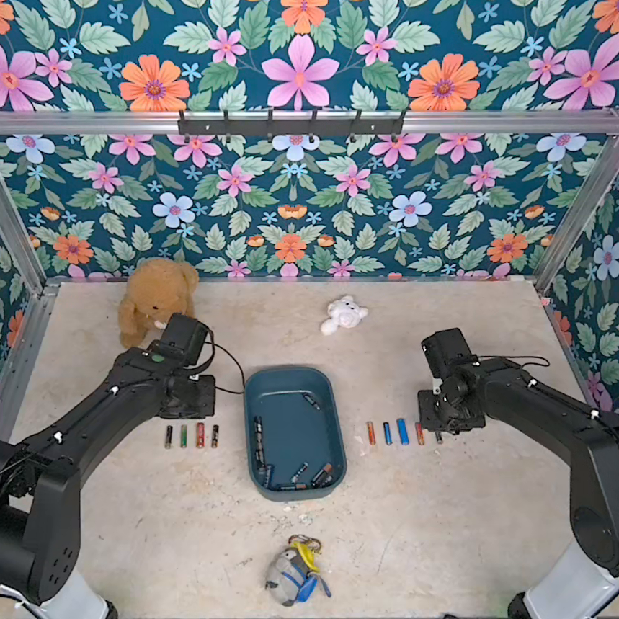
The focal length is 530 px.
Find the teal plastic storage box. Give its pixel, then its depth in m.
(295, 434), 0.975 m
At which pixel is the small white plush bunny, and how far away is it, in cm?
(343, 312), 111.9 cm
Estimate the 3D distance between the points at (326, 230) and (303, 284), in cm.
14.6
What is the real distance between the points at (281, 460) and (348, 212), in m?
0.541
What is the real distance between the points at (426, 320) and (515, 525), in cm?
45.1
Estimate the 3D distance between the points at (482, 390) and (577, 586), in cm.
23.3
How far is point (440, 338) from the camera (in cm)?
78.9
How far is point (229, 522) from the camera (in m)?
0.884
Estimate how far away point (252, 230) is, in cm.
116.4
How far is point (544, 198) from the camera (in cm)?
109.8
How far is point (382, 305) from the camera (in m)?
1.186
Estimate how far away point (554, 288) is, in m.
1.238
